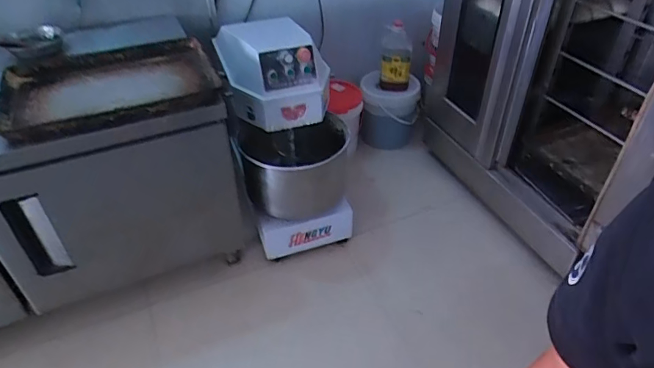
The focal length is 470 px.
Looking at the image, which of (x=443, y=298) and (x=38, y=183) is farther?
(x=443, y=298)

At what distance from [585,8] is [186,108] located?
126.4cm

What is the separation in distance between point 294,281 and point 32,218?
37.93 inches

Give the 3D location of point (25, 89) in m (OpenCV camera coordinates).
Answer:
(-0.966, -0.303, 1.504)

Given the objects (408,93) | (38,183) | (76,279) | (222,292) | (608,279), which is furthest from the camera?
(408,93)

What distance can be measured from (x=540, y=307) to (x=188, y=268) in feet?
4.41

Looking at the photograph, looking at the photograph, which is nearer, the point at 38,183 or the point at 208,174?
the point at 38,183

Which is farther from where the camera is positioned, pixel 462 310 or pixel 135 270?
pixel 462 310

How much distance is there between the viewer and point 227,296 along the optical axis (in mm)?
1869

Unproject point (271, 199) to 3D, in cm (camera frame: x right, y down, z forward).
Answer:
(-20.7, 5.6, 174.1)

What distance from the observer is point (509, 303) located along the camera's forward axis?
1.82 m

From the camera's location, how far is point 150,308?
1744 millimetres

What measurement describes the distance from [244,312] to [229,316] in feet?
0.21

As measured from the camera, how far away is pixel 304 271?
1946 mm

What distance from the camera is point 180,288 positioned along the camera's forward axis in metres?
1.79

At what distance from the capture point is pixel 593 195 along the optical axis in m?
1.66

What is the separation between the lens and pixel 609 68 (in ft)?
5.60

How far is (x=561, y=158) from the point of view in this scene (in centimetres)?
169.9

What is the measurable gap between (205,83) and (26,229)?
0.70m

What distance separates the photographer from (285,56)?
5.470 feet

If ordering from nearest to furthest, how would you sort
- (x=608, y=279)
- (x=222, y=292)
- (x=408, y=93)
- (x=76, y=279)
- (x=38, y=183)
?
(x=608, y=279)
(x=38, y=183)
(x=76, y=279)
(x=222, y=292)
(x=408, y=93)

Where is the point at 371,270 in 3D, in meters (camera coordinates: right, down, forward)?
(0.188, 0.367, 1.986)

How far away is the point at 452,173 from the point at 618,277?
2.04 m
